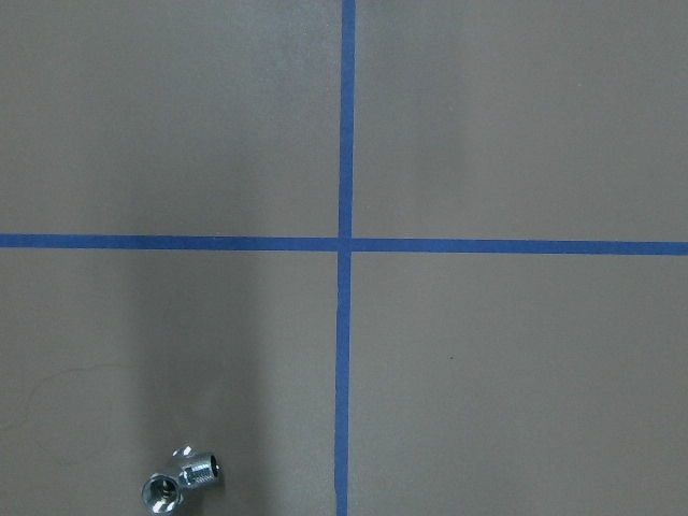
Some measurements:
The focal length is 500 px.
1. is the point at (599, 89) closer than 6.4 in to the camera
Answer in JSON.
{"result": false}
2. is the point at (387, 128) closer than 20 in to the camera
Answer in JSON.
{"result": true}
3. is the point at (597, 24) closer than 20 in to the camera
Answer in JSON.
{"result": true}
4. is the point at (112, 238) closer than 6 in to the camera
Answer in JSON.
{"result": false}
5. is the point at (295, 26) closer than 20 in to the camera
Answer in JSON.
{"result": true}
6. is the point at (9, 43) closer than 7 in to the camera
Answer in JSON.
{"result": false}
